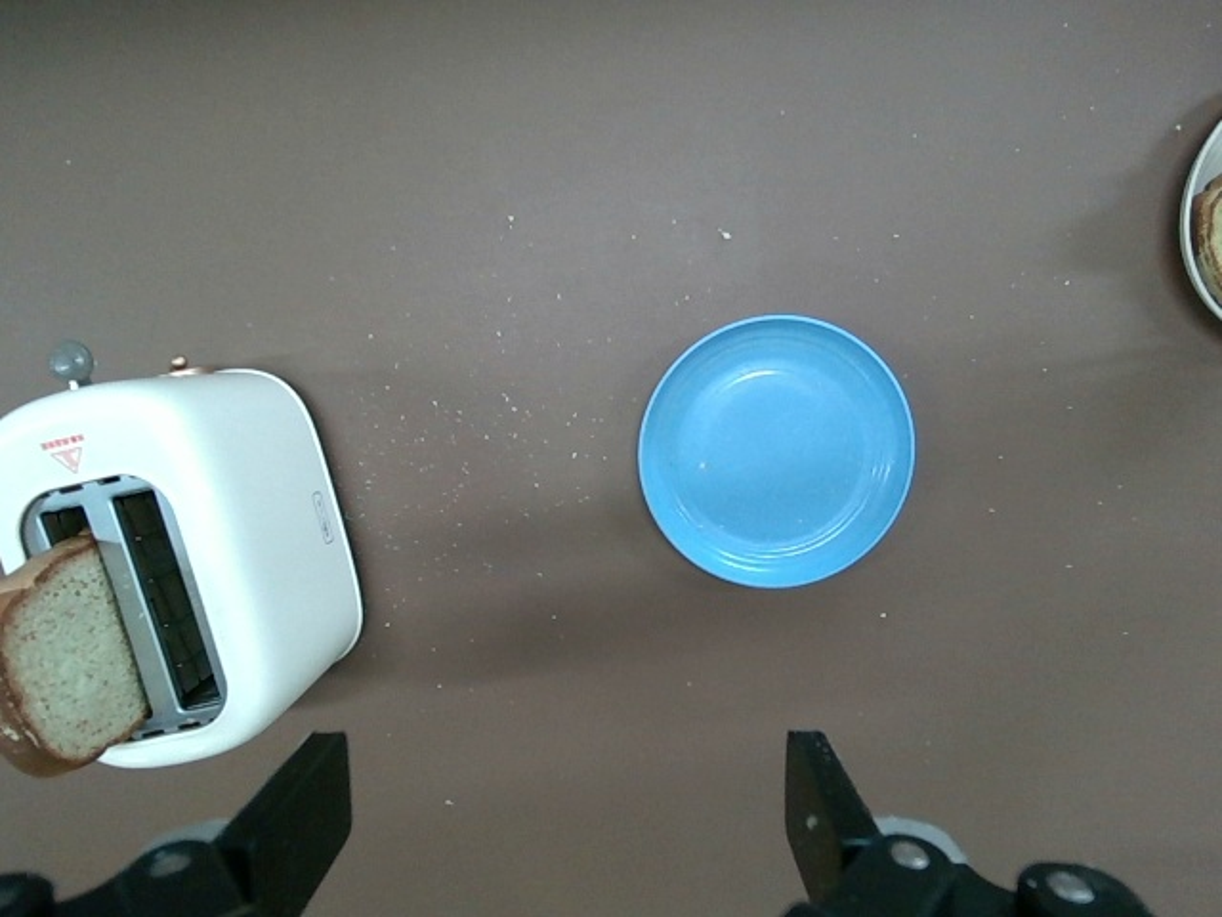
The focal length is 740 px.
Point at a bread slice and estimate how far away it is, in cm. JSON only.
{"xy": [73, 698], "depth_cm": 37.3}
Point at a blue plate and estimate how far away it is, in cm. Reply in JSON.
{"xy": [778, 440], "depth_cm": 54.6}
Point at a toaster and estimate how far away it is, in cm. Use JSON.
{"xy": [193, 469], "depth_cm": 40.1}
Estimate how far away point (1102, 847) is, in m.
0.599
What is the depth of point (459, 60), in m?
0.515
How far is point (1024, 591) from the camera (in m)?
0.569
